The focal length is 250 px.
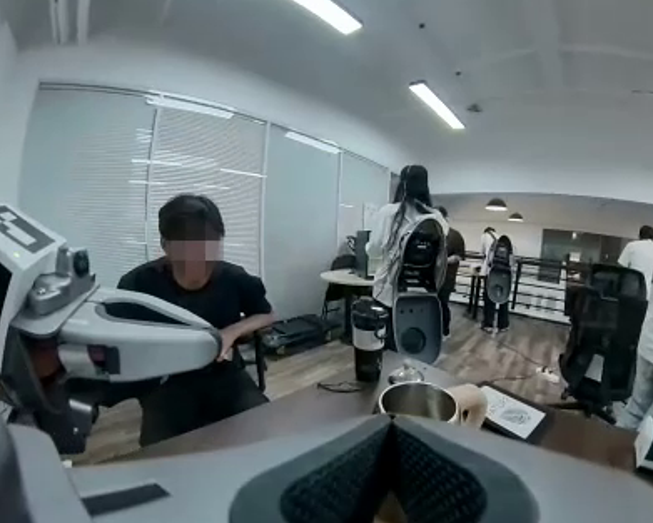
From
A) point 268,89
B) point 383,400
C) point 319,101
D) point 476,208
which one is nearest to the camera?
point 383,400

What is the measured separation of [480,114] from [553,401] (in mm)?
4708

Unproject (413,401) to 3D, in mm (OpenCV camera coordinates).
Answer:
(111, 192, 296)

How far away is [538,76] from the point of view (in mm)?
2395

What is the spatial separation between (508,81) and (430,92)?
1732mm

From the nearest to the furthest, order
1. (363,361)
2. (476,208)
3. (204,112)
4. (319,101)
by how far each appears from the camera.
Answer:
(363,361) < (204,112) < (319,101) < (476,208)

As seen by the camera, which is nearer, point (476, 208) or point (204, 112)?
point (204, 112)

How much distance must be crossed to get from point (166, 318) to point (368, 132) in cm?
420.8

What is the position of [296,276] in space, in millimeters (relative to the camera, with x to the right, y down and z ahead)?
(-373, 182, 3186)

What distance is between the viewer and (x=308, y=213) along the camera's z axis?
10.621ft

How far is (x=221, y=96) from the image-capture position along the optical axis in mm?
2404

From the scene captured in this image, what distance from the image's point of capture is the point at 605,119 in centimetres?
220.3

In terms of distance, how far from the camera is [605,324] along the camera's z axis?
2.564ft

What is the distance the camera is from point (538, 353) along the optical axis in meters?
2.045

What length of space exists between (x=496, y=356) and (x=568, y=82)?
13.215 feet

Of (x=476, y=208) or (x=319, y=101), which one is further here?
(x=476, y=208)

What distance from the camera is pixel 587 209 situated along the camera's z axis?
2863 mm

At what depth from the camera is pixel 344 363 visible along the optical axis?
230.8 cm

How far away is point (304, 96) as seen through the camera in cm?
300.4

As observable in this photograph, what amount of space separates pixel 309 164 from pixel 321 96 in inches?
38.23

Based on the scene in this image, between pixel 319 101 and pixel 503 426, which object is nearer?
pixel 503 426

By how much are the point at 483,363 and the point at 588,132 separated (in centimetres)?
410.8

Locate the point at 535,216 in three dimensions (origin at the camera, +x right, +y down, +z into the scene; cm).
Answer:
(372.4, -96.3, 359.2)
